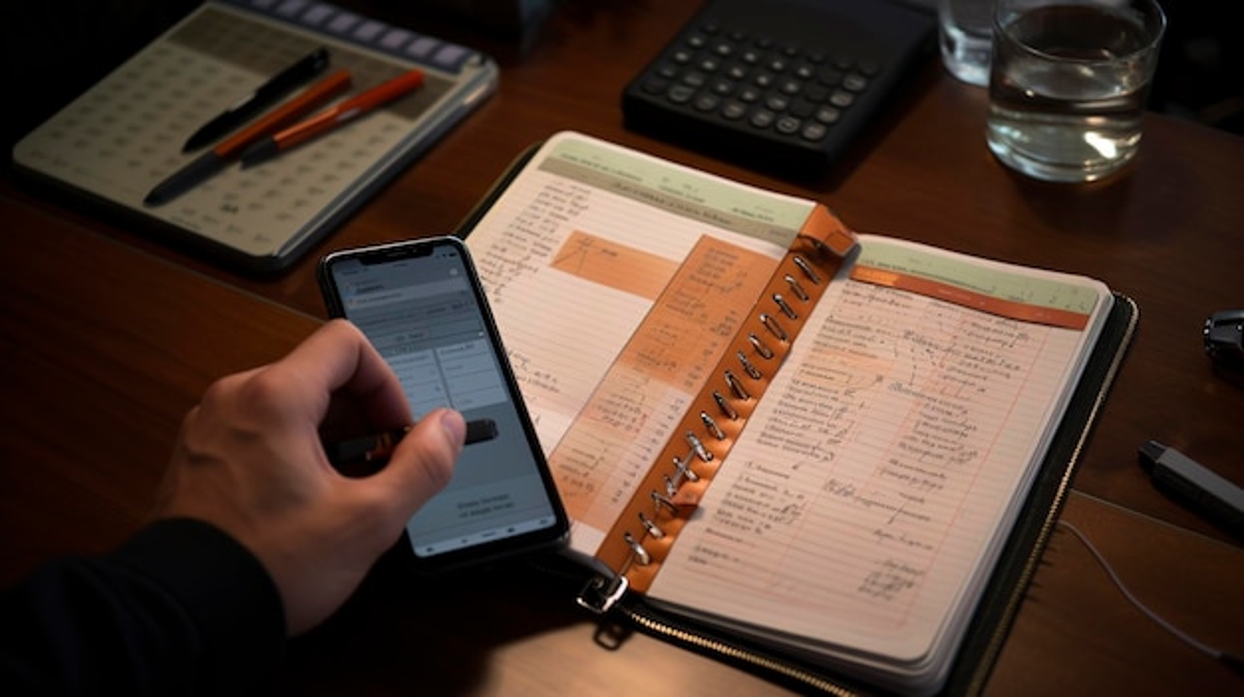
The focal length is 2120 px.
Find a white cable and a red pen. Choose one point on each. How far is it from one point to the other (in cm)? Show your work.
White cable: pixel (1141, 604), depth ≈ 83.2 cm
Red pen: pixel (247, 139), depth ≈ 105.5 cm
Offset in the image plane ≈ 44.1 cm
Depth offset = 105.5 - 83.2 = 22.3 cm
Straight-line distance = √(offset in the image plane² + depth offset²) = √(44.1² + 22.3²) = 49.4 cm
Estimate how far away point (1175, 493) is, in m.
0.867
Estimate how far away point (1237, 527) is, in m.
0.853
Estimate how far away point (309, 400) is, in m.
0.822
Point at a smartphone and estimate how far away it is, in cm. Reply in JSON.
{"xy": [466, 380], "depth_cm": 88.8}
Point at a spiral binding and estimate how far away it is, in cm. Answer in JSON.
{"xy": [718, 414], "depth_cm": 90.3}
